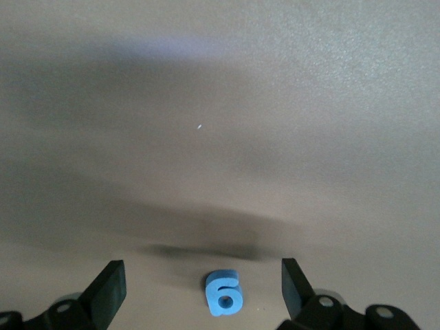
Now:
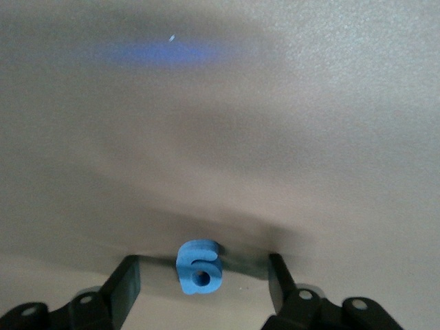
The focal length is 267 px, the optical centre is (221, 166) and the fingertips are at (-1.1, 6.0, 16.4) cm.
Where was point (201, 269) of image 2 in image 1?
[225, 294]
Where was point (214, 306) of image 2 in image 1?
[236, 325]
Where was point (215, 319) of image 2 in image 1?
out of view
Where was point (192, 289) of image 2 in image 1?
[218, 311]
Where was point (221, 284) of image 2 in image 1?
[242, 306]
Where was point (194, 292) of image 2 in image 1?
[220, 314]
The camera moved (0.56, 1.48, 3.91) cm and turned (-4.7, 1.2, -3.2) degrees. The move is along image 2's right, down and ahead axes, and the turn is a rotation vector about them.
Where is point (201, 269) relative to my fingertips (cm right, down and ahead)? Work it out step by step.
In image 1: (225, 294)
Lens distortion: small, but the shift is too small to rely on once the turn is undone
Depth ≈ 13.9 cm
Right of the camera = (x - centre x) × depth / focal length = (201 - 221) × 13.9 / 267 = -1.0 cm
Down from the camera = (y - centre y) × depth / focal length = (269 - 166) × 13.9 / 267 = 5.4 cm
Offset = (right, down, depth) - fingertips = (-1.0, 5.4, 13.9) - (-1.1, 6.0, 16.4) = (0.1, -0.6, -2.5) cm
Between the fingers? yes
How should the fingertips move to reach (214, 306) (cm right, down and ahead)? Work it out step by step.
In image 1: (236, 325)
Lens distortion: small
Without the rotation = (236, 325) rotated by (4.7, -1.2, 3.2) degrees = (222, 297)
Shift in y = 297 - 306 = -9 px, too small to triangulate
Depth ≈ 16.3 cm
Right of the camera = (x - centre x) × depth / focal length = (214 - 221) × 16.3 / 267 = -0.4 cm
Down from the camera = (y - centre y) × depth / focal length = (306 - 166) × 16.3 / 267 = 8.5 cm
Offset = (right, down, depth) - fingertips = (-0.4, 8.5, 16.3) - (-1.1, 6.0, 16.4) = (0.7, 2.5, -0.1) cm
Between the fingers? no
